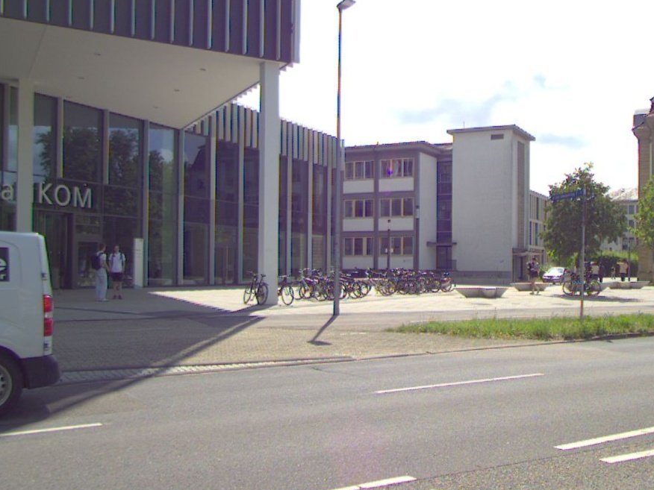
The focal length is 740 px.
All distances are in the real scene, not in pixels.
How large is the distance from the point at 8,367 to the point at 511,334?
413 inches

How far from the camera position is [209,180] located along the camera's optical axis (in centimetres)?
4064

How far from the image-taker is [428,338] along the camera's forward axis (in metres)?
14.5

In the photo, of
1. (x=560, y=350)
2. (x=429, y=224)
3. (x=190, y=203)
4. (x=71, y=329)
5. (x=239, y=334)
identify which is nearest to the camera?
(x=71, y=329)

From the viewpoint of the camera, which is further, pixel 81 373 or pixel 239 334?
pixel 239 334

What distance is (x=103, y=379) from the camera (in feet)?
32.0

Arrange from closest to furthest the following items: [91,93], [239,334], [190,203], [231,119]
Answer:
[239,334], [91,93], [190,203], [231,119]

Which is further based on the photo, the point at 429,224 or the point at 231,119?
the point at 429,224

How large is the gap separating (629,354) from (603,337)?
348 centimetres

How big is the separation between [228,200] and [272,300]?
1837cm

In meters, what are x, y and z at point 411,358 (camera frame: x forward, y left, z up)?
(11.71, -1.37, -1.76)

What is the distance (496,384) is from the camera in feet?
27.9

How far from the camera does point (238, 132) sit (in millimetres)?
42877

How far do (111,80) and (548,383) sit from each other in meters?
25.1

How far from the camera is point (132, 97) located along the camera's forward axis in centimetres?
3270

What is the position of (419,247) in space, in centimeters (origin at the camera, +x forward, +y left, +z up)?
(6218, -792, -23)

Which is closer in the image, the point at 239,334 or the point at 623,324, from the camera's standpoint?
the point at 239,334

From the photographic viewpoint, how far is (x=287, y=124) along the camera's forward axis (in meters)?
47.2

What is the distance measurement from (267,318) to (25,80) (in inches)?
677

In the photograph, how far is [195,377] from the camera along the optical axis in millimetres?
9833

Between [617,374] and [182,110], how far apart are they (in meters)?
28.9

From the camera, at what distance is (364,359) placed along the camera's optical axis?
38.6 feet

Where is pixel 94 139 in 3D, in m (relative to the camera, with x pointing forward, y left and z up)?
(34.33, 10.43, 4.57)
